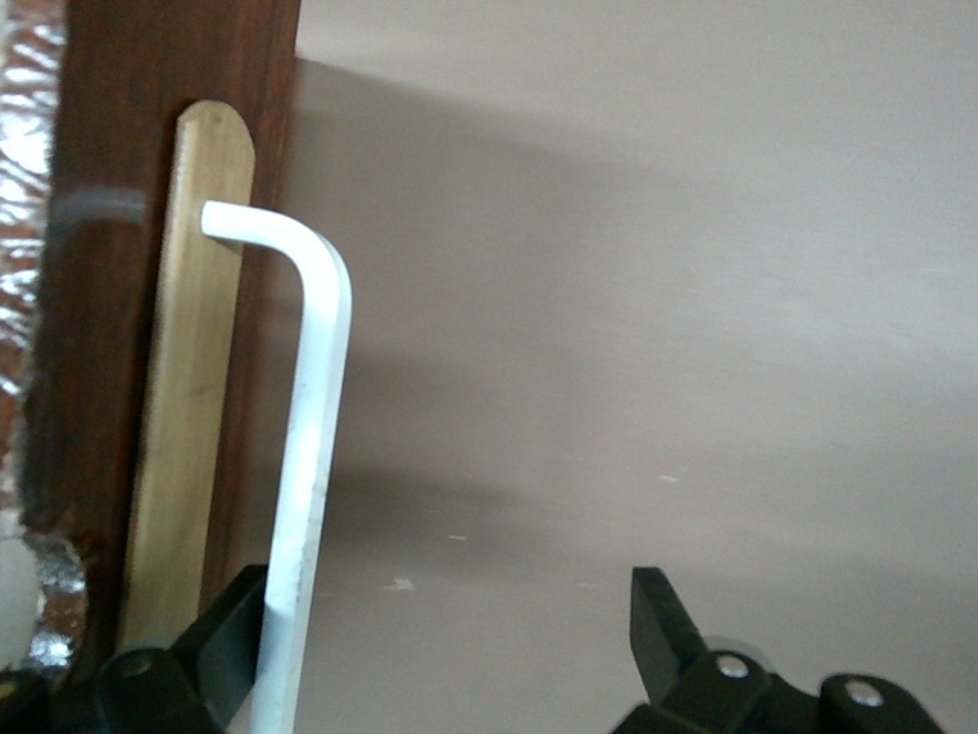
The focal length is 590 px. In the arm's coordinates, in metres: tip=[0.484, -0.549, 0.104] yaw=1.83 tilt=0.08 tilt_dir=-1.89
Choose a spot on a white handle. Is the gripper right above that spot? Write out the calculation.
White handle: at (324, 335)
Spot straight below the gripper: (488, 499)
Offset right in the picture ≈ -0.021 m
Offset up in the picture ≈ 0.072 m
Picture right, in the arm's axes = (cos(yaw), sin(yaw)) = (cos(1.83), sin(1.83)) = (-0.256, 0.967)
Picture up, in the arm's axes = (-sin(yaw), cos(yaw)) = (-0.967, -0.256)
Move = offset right × picture right + offset up × picture up = -0.021 × (-0.256, 0.967) + 0.072 × (-0.967, -0.256) = (-0.064, -0.039) m
Target = tip + move = (0.484, -0.549) + (-0.064, -0.039) = (0.420, -0.588) m
Length of the move = √((-0.064)² + (-0.039)²) = 0.075 m
Lined up (within 0.02 m)? 0.075 ≥ 0.02, so no
